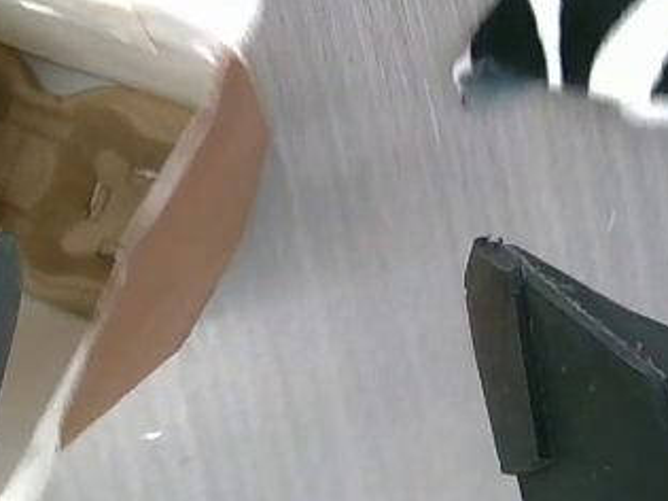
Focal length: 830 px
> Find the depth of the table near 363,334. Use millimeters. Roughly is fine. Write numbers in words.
four hundred sixty-nine millimetres
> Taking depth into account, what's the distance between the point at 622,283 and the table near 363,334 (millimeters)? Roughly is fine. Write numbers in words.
one hundred fifty millimetres
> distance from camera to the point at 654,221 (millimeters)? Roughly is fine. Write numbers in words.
four hundred eighty-five millimetres
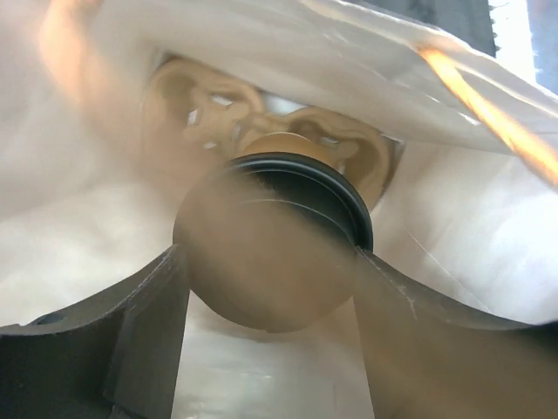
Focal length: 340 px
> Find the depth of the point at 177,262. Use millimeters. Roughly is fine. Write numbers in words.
one hundred twenty millimetres
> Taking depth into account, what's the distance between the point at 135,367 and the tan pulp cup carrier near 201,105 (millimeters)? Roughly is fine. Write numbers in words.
two hundred fifty-three millimetres
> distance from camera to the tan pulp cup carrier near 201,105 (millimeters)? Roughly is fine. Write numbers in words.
two hundred ninety-seven millimetres
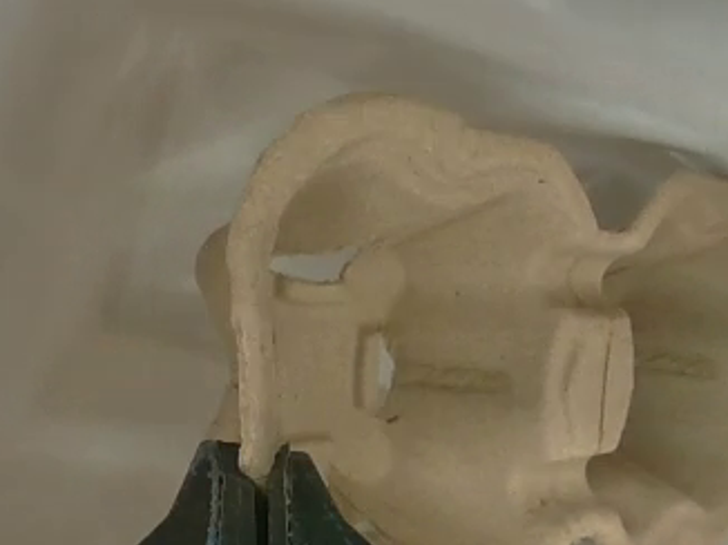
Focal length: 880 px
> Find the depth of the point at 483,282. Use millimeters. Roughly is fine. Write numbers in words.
one hundred seventy millimetres
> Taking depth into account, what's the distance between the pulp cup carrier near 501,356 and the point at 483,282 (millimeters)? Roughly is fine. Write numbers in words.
fourteen millimetres
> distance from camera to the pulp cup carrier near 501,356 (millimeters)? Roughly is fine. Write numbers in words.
one hundred seventy millimetres
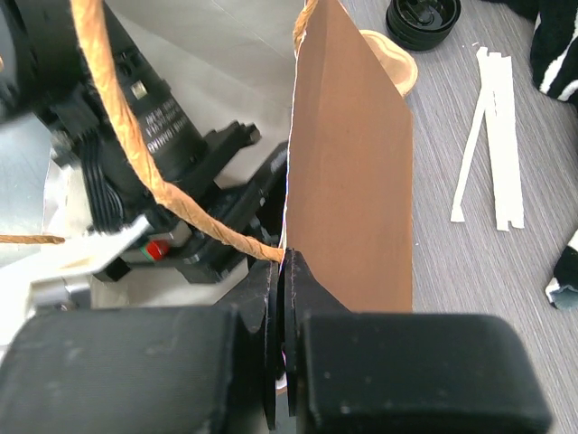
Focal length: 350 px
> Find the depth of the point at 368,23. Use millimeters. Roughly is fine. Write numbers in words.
five hundred five millimetres
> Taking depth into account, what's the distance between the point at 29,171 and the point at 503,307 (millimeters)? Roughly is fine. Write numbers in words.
six hundred four millimetres
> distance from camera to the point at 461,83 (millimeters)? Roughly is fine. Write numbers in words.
four hundred seventy-four millimetres
